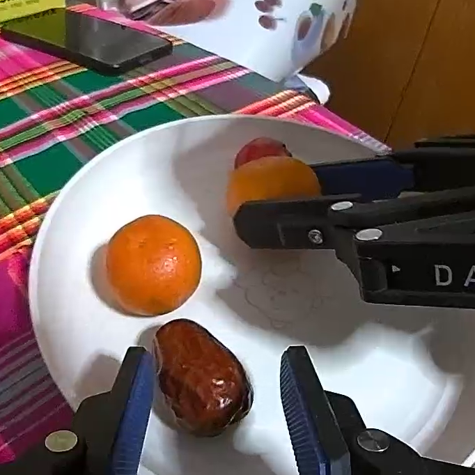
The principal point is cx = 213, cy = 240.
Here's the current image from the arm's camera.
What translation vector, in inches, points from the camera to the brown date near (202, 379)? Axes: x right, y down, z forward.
(-0.1, 1.5, 4.8)
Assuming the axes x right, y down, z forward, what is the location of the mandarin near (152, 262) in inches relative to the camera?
(-0.8, 0.2, 5.5)
